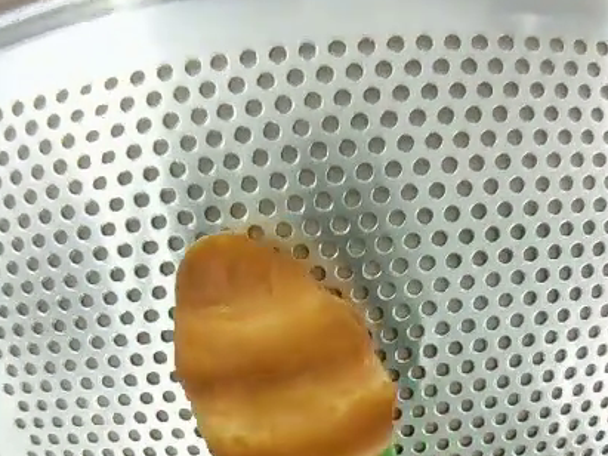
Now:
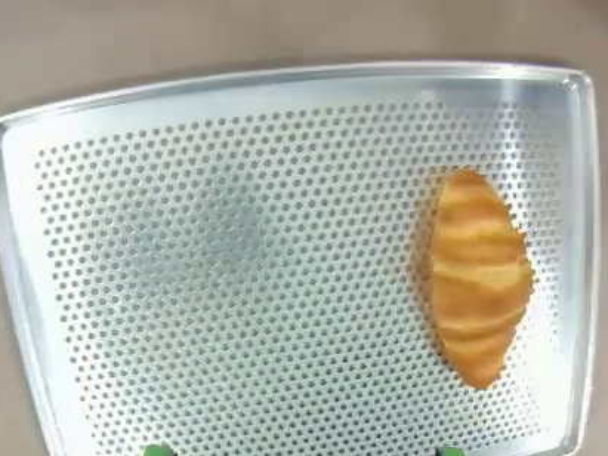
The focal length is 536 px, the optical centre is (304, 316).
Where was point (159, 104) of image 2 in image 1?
[172, 16]
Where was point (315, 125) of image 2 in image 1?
[505, 68]
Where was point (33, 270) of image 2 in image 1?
out of view
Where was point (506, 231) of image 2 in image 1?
out of view
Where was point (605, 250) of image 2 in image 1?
out of view
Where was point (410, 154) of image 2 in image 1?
out of view
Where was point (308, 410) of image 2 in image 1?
out of view
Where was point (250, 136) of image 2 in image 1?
[369, 85]
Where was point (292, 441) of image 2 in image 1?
out of view
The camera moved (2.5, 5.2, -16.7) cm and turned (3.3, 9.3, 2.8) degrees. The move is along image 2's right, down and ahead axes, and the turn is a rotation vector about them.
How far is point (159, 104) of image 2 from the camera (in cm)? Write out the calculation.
Match in image 1: (172, 16)
Lens distortion: too large to triangulate
Depth ≈ 29.5 cm
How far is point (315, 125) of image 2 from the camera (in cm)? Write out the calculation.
Match in image 1: (505, 68)
Lens distortion: too large to triangulate
Depth ≈ 31.2 cm
